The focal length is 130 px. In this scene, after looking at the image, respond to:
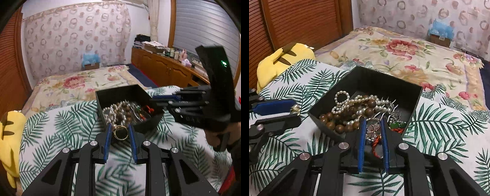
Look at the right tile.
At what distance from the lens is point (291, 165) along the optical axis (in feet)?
0.192

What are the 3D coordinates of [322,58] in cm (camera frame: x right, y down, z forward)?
(-31.9, -26.6, 79.1)

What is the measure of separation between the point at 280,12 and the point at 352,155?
0.974 meters

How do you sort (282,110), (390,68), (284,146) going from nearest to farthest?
(282,110)
(284,146)
(390,68)

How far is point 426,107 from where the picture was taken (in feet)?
0.740

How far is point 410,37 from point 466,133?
1173mm

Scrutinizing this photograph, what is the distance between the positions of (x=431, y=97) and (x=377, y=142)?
471 millimetres

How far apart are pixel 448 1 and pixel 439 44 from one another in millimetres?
676

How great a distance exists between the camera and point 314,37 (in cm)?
93.5

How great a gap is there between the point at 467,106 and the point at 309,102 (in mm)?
726

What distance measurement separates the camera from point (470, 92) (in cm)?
60.6

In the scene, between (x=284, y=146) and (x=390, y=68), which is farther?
(x=390, y=68)

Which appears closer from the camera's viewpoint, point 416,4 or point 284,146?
point 284,146

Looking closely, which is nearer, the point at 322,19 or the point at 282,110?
the point at 282,110

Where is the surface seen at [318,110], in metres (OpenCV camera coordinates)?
(-0.078, 0.021, 0.184)

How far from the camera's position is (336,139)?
0.174 meters

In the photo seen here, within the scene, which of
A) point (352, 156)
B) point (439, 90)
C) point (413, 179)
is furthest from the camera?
point (439, 90)

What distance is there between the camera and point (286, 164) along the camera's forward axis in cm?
16.2

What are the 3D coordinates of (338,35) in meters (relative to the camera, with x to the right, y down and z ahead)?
(-0.325, -0.646, 1.184)

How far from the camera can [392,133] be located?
9.9cm

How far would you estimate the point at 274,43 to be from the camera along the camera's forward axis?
0.630 m

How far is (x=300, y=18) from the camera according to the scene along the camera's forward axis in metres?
0.719

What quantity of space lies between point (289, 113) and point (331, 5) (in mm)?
1189
